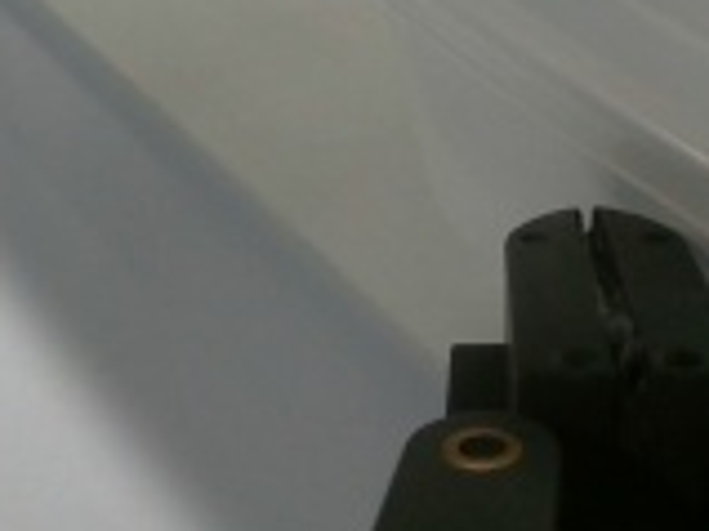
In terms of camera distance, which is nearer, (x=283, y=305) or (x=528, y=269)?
(x=528, y=269)

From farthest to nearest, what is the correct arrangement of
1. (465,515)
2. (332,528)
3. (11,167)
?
(11,167), (332,528), (465,515)

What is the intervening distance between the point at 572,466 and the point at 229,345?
108 mm

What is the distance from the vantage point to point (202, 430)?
17.0 centimetres

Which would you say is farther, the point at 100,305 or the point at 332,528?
the point at 100,305

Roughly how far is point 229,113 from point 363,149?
29mm

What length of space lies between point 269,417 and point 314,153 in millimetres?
47

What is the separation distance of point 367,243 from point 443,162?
0.060 ft

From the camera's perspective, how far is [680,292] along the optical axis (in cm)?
8.4

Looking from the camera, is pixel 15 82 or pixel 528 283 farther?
pixel 15 82

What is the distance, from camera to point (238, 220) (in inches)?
7.63

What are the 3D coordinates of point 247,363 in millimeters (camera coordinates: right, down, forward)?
(-18, 17, 175)

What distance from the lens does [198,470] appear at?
0.543 feet

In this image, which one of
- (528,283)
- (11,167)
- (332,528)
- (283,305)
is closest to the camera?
(528,283)

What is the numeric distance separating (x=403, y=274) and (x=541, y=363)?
0.08m

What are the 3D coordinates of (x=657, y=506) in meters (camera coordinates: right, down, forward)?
(0.024, 0.019, 0.076)

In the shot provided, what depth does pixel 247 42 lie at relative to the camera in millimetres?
198

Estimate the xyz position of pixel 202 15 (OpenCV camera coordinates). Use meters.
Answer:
(-0.030, -0.052, 0.206)

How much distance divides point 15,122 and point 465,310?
0.394ft

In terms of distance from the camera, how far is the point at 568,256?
0.310 ft

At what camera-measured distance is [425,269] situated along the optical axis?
15.8 cm

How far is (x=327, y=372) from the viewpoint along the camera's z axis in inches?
6.71

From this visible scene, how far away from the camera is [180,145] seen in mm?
208
